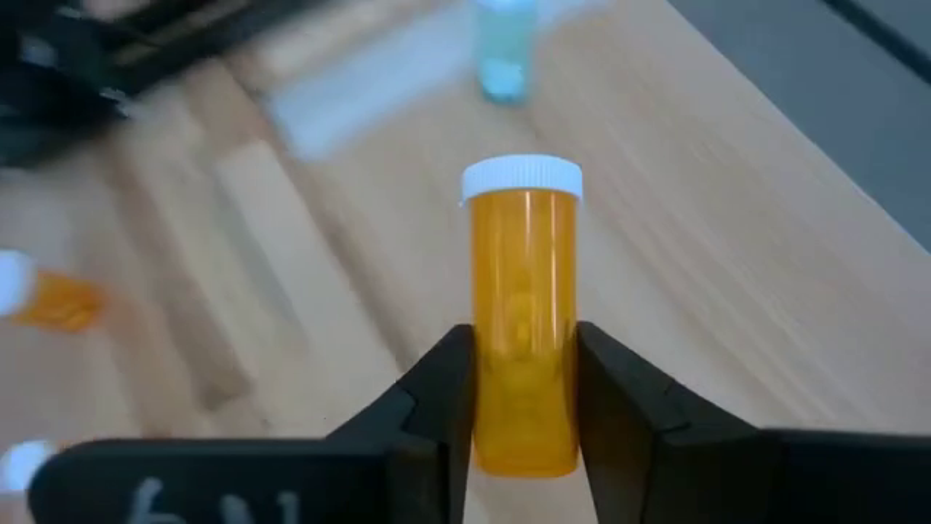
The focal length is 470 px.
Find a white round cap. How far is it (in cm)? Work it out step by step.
Position in the image: (18, 267)
Endpoints: (18, 252), (18, 310)
Apparent size = 310 - 252 = 58 px
True size ≈ 3.7 cm
Depth = focal length × true size / apparent size = 470 × 3.7 / 58 = 30.0 cm
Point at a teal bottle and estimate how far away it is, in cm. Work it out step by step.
Position in the image: (505, 31)
Endpoints: (477, 51), (533, 51)
Apparent size = 533 - 477 = 56 px
True size ≈ 2.4 cm
Depth = focal length × true size / apparent size = 470 × 2.4 / 56 = 20.1 cm
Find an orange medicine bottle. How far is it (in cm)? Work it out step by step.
Position in the image: (521, 188)
Endpoints: (522, 155), (522, 476)
Apparent size = 476 - 155 = 321 px
True size ≈ 6.3 cm
Depth = focal length × true size / apparent size = 470 × 6.3 / 321 = 9.2 cm
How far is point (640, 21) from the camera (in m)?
0.229
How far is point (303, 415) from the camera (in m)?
0.321
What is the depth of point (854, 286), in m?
0.183
